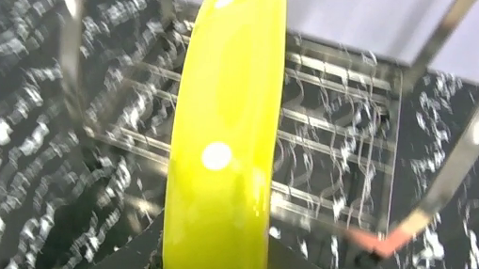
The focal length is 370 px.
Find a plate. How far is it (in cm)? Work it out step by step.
Position in the image: (225, 179)
Endpoints: (171, 156), (272, 164)
Size in the image = sqrt((272 - 171)^2 + (164 - 156)^2) = 101 px
True size: about 2.2 cm
Distance from the camera = focal length * true size / size in the image = 370 * 2.2 / 101 = 8.1 cm
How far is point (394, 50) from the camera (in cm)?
65.9
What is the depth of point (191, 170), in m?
0.077
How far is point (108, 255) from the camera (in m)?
0.091
